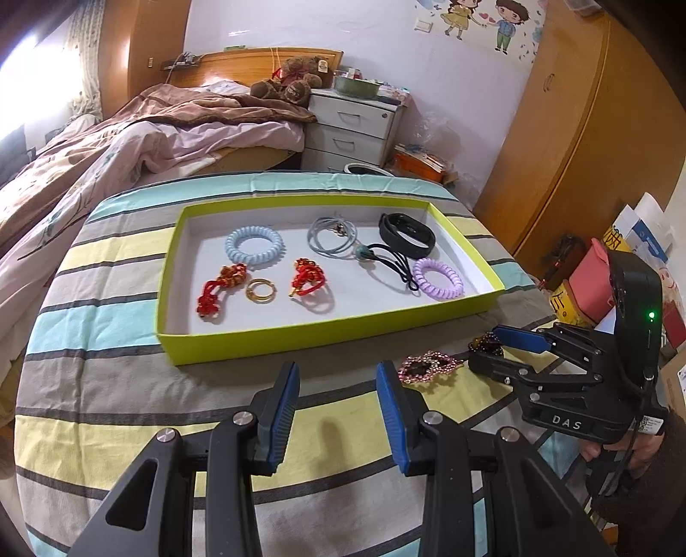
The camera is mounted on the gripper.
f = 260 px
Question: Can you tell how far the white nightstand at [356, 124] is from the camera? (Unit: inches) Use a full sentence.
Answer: Along the camera's viewing axis, the white nightstand at [356, 124] is 38.7 inches out.

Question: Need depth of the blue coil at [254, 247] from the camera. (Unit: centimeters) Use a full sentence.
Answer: The blue coil at [254, 247] appears at a camera distance of 23.1 centimeters.

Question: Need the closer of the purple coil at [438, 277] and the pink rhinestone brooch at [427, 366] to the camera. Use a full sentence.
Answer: Between the purple coil at [438, 277] and the pink rhinestone brooch at [427, 366], the one that comes first in depth is the pink rhinestone brooch.

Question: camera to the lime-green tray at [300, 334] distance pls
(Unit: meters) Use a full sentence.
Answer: The estimated depth of the lime-green tray at [300, 334] from the camera is 0.157 meters.

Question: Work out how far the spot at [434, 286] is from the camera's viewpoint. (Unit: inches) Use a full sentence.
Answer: The distance between the lens and the spot at [434, 286] is 9.0 inches.

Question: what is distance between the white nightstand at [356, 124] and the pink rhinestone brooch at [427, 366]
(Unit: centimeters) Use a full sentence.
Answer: The pink rhinestone brooch at [427, 366] lies at a distance from the white nightstand at [356, 124] of about 115.5 centimeters.

